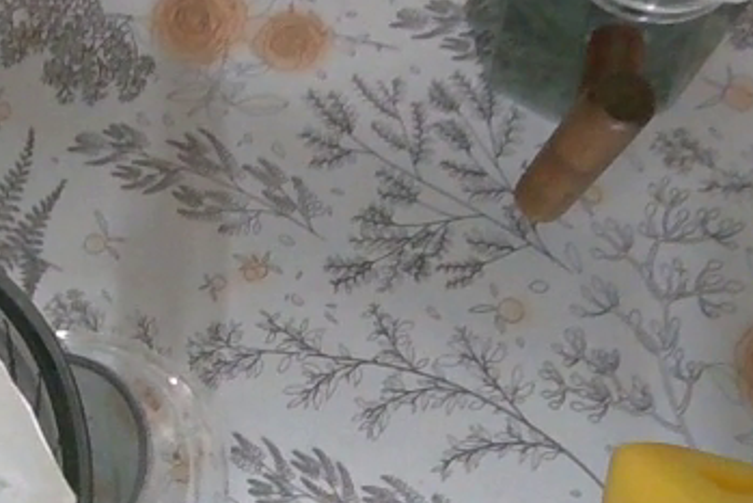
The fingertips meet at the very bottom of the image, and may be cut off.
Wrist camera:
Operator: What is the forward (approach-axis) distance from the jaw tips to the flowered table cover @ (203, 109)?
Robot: The flowered table cover @ (203, 109): 25.6 cm.
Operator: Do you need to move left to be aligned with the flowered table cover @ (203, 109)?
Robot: yes
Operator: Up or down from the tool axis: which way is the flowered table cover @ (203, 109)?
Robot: It's down in the gripper's frame.
